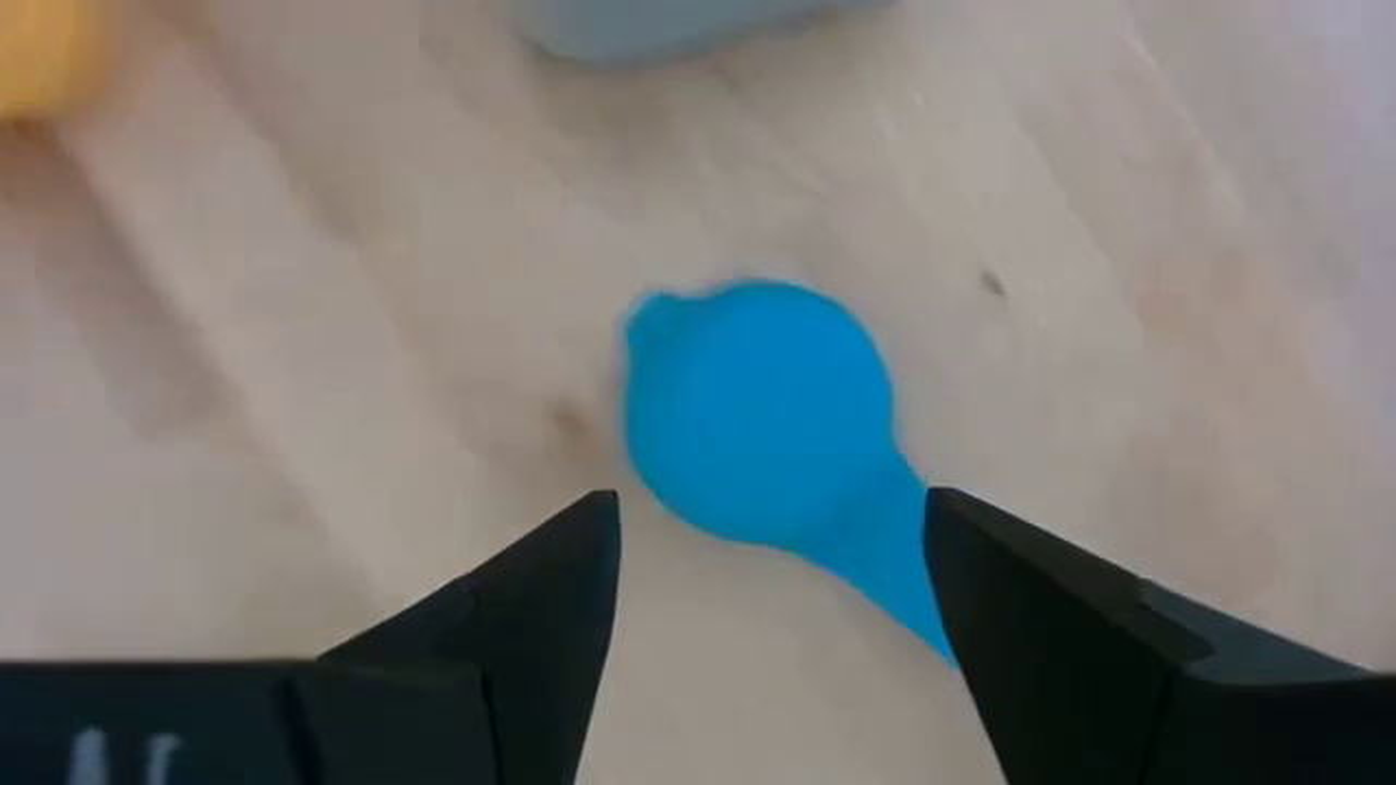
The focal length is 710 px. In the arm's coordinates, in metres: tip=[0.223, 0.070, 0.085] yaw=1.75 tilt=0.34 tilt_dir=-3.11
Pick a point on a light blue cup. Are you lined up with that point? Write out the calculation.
Light blue cup: at (762, 426)
Where the gripper would land: (738, 475)
Gap right in the image ≈ 0.005 m
Gap up in the image ≈ 0.011 m
Image right, in the arm's axes = (cos(yaw), sin(yaw)) = (cos(1.75), sin(1.75)) = (-0.178, 0.984)
Image up, in the arm's axes = (-sin(yaw), cos(yaw)) = (-0.984, -0.178)
Move = gap right × image right + gap up × image up = 0.005 × (-0.178, 0.984) + 0.011 × (-0.984, -0.178) = (-0.012, 0.003) m
New position = tip + move = (0.223, 0.070) + (-0.012, 0.003) = (0.211, 0.073) m
Distance to move = √((-0.012)² + 0.003²) = 0.012 m
Lined up (within 0.02 m)? 0.012 < 0.02, so yes
